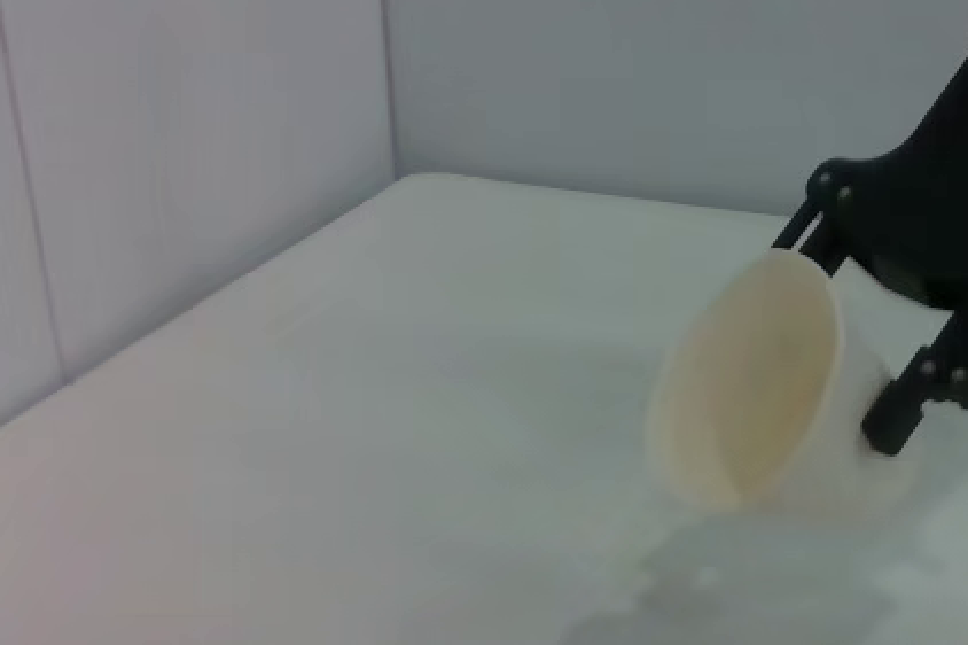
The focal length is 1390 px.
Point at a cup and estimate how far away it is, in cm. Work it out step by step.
Position in the image: (769, 382)
Edge pixels: (698, 508), (864, 342)
Size in the image = √((864 − 698)² + (508 − 342)²) = 235 px
Actual size ≈ 7.5 cm
Depth = focal length × actual size / size in the image = 1390 × 7.5 / 235 = 44.4 cm
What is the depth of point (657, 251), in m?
0.87
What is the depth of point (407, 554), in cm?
53.8
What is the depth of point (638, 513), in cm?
57.8
